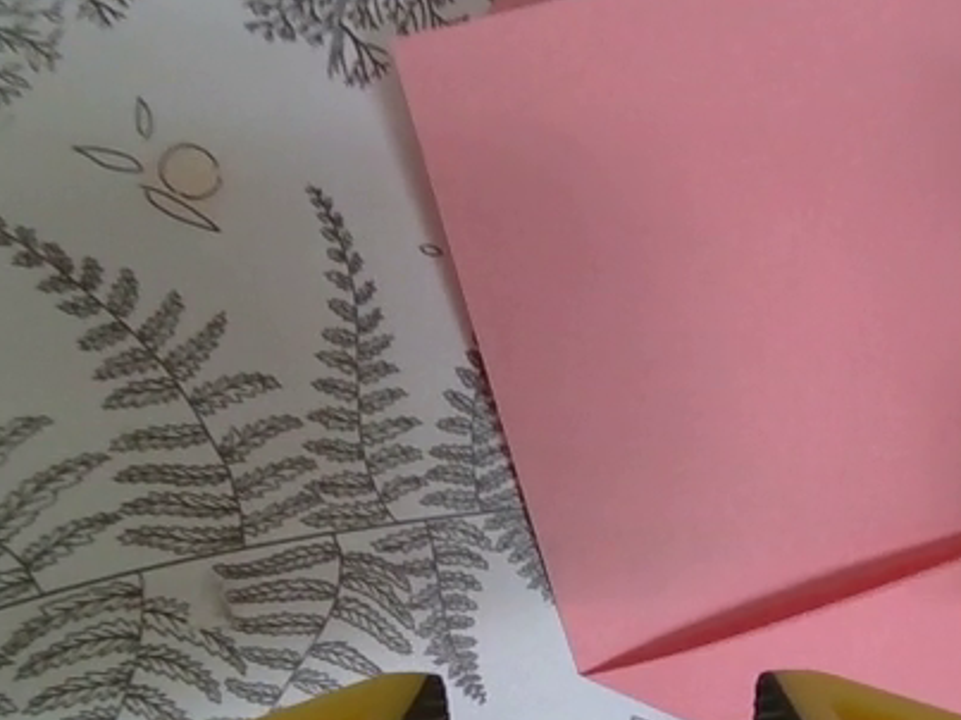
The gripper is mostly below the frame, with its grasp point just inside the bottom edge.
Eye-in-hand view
The paper seen at 745,251 — how much sideways and how much up or down to line up? Reply in plain English.
Slide 2.2 centimeters to the right and 2.6 centimeters up.
Is the paper seen at 745,251 beyond where the jaws end up after a 10 centimeters advance along their pointing direction? Write 1 for yes and 0 for no.
0
